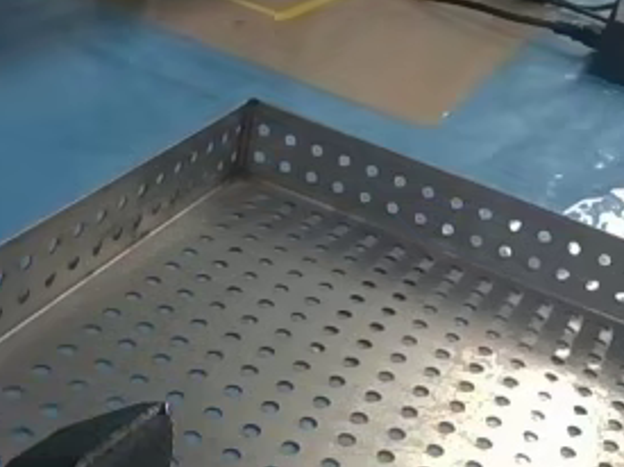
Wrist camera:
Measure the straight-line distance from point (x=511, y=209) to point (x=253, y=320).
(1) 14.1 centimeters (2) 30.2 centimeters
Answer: (1) 14.1 centimeters
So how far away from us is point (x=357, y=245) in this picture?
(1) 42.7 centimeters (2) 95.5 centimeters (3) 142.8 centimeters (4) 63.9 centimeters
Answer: (1) 42.7 centimeters
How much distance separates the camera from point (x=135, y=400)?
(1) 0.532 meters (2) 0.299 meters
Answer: (2) 0.299 meters
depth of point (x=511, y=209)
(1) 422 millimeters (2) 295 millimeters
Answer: (1) 422 millimeters
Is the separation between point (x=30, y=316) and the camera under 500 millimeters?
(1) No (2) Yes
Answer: (2) Yes
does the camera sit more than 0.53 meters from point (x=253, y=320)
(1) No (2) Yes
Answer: (1) No
